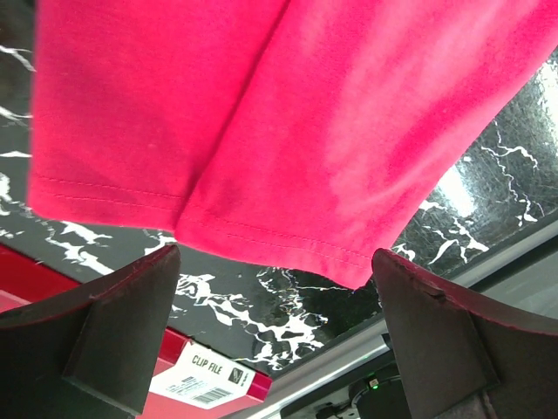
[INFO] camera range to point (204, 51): 12.7 cm
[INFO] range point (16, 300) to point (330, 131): 17.9 cm
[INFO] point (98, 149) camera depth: 13.9 cm
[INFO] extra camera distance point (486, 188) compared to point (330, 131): 4.5 cm
